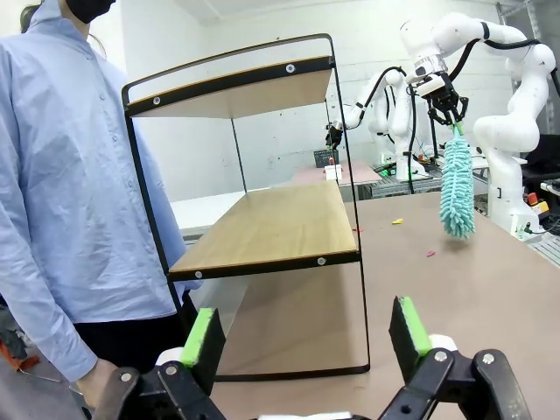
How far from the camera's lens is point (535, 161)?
2.238 m

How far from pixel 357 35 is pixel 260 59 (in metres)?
3.673

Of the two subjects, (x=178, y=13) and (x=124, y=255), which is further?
(x=178, y=13)

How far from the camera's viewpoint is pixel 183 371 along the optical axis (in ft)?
0.307

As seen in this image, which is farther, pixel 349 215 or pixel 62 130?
pixel 349 215

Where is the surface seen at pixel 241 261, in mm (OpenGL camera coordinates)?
(-39, -47, -318)

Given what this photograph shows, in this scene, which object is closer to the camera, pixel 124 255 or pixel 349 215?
pixel 124 255

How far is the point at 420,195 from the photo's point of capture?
3.357 feet

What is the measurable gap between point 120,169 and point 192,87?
29.3 cm

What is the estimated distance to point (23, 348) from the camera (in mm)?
1374

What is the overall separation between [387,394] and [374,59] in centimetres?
373.1

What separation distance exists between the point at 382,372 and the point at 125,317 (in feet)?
1.293

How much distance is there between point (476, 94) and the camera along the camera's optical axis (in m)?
3.222

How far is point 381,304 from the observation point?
0.467 meters

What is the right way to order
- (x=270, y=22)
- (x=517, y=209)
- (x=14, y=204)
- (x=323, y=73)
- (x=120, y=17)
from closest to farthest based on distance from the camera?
(x=323, y=73) → (x=14, y=204) → (x=517, y=209) → (x=120, y=17) → (x=270, y=22)

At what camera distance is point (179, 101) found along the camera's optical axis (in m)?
0.275

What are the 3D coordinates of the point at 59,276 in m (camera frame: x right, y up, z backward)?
(-0.329, -0.093, -0.387)

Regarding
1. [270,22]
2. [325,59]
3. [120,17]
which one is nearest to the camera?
[325,59]

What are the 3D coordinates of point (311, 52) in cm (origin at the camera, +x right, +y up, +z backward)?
(2.8, 14.1, -25.1)

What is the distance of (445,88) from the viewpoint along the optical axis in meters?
0.702

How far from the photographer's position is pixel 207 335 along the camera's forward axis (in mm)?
120

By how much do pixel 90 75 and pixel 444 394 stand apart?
2.041 feet

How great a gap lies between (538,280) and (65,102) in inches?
32.24
